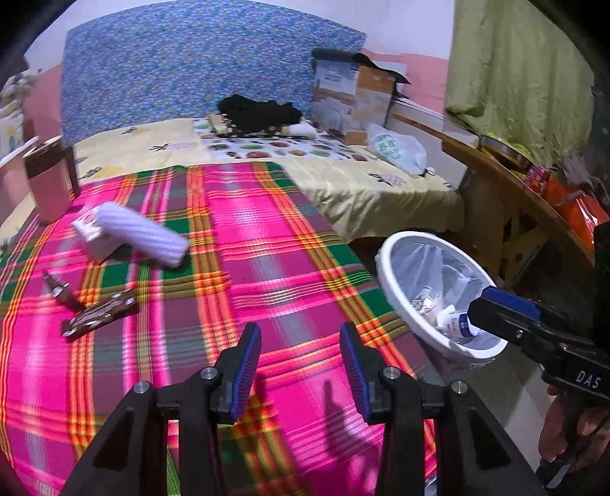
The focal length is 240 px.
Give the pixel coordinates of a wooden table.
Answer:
(506, 191)

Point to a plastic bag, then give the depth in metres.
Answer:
[396, 147], 0.961 metres

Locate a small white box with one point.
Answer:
[91,228]

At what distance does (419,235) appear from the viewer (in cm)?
35.8

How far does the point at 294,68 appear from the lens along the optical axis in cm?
105.0

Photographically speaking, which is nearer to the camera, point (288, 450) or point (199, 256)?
point (288, 450)

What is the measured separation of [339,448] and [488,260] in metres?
0.64

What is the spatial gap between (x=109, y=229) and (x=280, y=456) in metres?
0.25

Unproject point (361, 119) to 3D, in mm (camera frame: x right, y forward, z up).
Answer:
(325, 1072, 809)

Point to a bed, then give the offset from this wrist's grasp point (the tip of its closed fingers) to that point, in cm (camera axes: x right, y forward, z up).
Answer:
(342, 179), offset (12.8, 56.9, 31.3)

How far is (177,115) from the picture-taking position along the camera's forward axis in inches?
38.61

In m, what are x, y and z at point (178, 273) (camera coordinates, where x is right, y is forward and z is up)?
(-0.124, 0.211, -0.006)

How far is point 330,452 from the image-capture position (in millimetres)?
122

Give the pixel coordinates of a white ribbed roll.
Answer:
[143, 232]

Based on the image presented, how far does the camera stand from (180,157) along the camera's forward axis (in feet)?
2.09

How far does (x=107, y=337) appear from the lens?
0.14m

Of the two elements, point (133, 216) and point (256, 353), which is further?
point (133, 216)

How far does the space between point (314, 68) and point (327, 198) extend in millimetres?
1128

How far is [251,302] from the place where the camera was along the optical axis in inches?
8.12

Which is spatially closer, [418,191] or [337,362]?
[337,362]

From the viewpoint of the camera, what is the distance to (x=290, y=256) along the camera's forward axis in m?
0.26

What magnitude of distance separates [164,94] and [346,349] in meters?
1.46

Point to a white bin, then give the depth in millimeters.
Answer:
(404, 305), 232 millimeters
